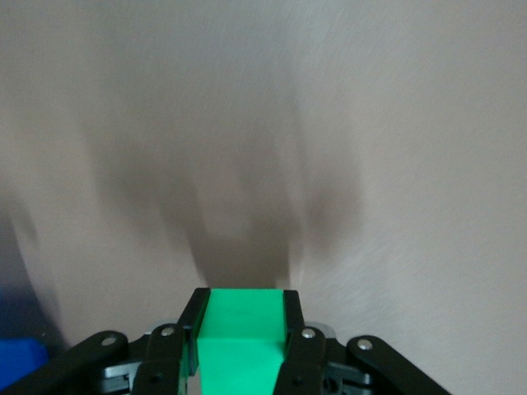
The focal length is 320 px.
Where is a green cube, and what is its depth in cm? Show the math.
Position in the image: (242, 337)
Endpoints: (194, 341), (286, 341)
Apparent size = 286 − 194 = 92 px
Actual size ≈ 3.4 cm
Distance from the camera = focal length × actual size ÷ apparent size = 320 × 3.4 ÷ 92 = 11.8 cm
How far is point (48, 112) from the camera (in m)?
0.18
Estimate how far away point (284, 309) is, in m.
0.14
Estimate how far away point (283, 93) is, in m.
0.17
